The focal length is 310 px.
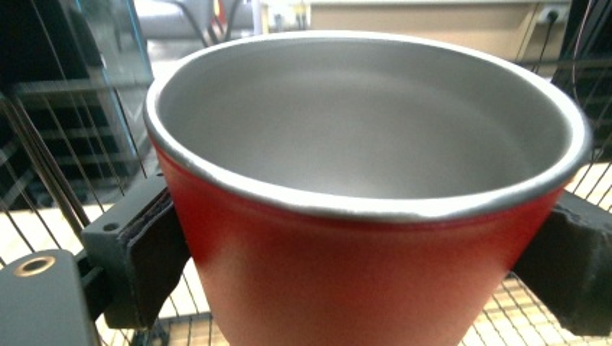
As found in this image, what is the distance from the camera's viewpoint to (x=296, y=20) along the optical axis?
4.128ft

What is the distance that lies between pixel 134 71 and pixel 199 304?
149.7 centimetres

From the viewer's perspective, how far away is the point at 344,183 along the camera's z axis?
13.0 centimetres

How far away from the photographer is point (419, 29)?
136.8cm

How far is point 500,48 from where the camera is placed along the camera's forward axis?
4.845 ft

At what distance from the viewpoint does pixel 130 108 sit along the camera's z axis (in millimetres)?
1389

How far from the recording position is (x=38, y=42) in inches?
33.73

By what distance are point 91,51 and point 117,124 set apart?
290 millimetres

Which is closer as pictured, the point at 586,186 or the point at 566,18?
the point at 586,186

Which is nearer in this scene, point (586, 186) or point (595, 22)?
point (586, 186)

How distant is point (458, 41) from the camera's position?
4.674ft

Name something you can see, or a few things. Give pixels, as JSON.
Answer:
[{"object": "red cup", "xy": [347, 238]}]

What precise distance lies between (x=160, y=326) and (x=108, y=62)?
130.6 cm

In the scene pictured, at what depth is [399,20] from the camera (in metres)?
1.33

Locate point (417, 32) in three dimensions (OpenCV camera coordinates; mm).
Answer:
(492, -621, 1373)

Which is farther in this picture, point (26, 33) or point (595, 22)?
point (595, 22)

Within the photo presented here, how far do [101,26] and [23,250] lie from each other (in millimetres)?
1198

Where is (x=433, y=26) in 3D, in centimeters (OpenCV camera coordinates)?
(56.0, -64.5, 136.8)
